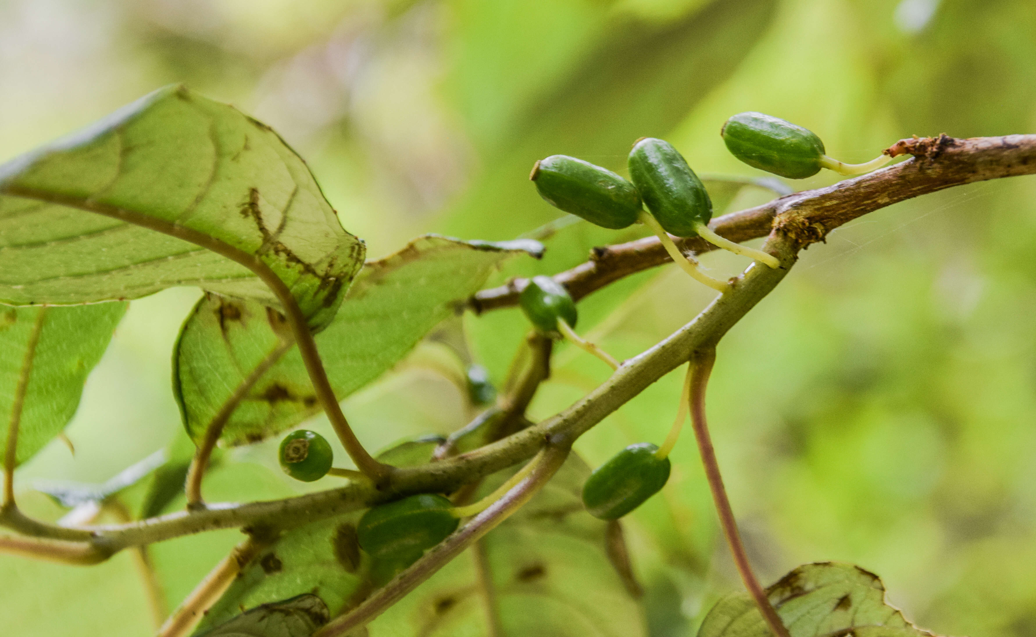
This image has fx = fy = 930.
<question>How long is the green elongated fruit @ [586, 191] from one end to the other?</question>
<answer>Around 1.3 centimetres long.</answer>
